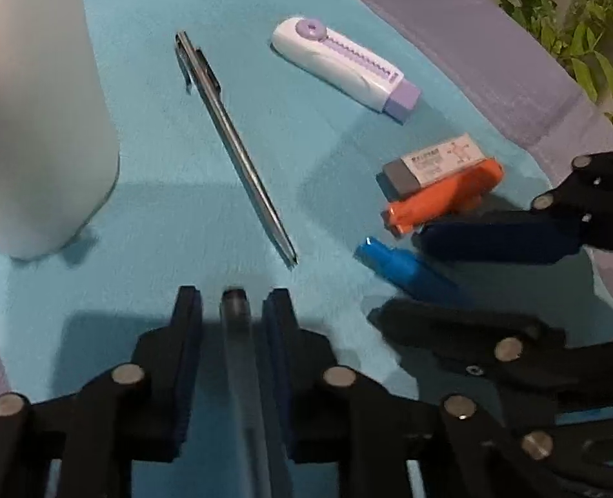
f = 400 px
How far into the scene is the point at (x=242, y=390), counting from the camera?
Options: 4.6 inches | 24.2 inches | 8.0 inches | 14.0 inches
4.6 inches
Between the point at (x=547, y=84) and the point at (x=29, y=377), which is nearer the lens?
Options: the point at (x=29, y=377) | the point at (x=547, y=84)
the point at (x=29, y=377)
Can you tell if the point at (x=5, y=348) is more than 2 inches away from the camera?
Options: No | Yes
Yes
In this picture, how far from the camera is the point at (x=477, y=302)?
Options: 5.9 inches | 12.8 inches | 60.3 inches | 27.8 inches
5.9 inches
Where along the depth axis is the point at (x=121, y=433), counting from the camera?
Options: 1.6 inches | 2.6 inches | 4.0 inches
2.6 inches
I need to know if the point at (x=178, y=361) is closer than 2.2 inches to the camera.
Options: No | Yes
No
